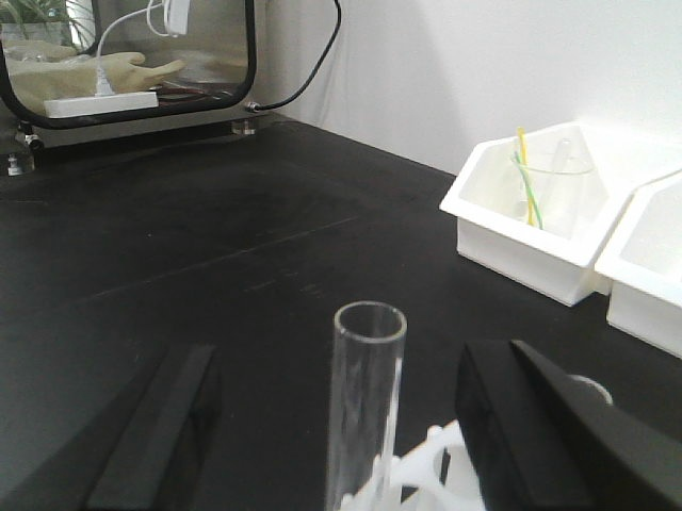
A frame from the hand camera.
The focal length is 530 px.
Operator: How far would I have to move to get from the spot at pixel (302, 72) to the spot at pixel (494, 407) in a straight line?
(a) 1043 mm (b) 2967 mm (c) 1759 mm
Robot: (a)
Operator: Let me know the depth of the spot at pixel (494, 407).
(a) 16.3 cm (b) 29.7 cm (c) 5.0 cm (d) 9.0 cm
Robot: (d)
